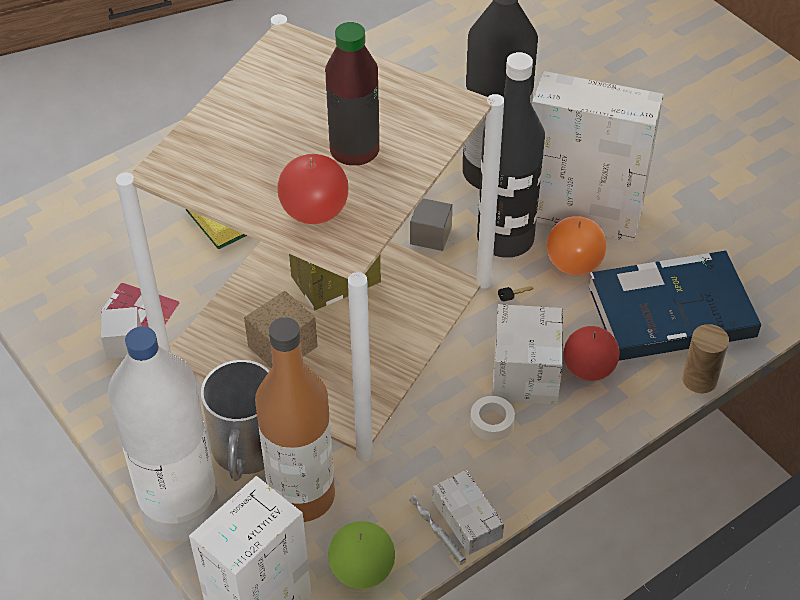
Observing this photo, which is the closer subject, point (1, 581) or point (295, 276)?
point (295, 276)

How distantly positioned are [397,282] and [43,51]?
1905 millimetres

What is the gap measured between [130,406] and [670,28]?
3.714 ft

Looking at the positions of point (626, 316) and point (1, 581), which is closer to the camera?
point (626, 316)

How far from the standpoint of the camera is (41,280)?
71.53 inches

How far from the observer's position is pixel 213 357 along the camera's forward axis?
1728 mm

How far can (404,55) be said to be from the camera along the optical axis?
2.097 m

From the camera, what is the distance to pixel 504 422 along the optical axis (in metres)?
1.649

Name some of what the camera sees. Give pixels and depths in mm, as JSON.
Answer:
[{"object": "book", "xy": [672, 303], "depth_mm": 1756}, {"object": "cube", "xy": [117, 330], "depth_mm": 1708}]

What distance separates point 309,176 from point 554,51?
0.807 m

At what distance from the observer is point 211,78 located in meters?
3.339

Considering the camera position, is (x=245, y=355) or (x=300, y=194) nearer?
(x=300, y=194)

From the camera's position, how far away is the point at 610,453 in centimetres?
164.3

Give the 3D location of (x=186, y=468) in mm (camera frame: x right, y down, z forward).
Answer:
(-223, 176, 1471)

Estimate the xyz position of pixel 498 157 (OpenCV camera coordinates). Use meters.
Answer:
(0.114, -0.165, 1.630)

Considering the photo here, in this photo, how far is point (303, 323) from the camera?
168.7 centimetres

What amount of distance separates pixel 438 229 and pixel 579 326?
0.724 feet

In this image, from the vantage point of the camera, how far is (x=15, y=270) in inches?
71.96
